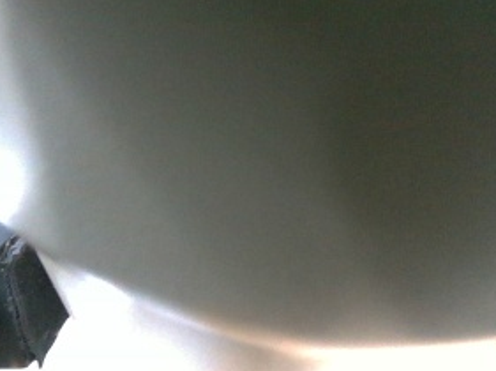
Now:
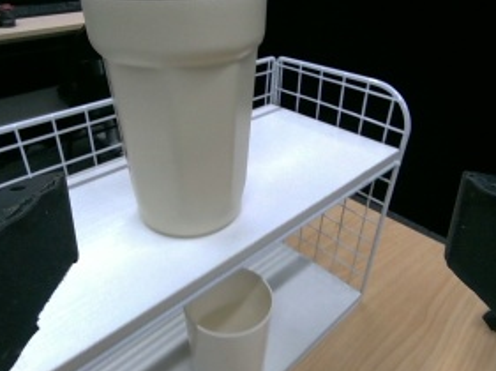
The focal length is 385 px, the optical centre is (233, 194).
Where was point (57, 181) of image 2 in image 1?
on the gripper
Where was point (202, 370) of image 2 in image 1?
out of view
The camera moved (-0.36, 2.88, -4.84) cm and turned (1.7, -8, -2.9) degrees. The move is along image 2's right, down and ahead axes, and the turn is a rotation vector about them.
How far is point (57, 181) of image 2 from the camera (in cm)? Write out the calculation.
Same point in image 1: it moves with the camera, so can't triangulate
Estimated depth ≈ 8.1 cm
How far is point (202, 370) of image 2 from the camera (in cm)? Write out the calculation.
Same point in image 1: out of view, so can't triangulate
Estimated depth ≈ 31.6 cm
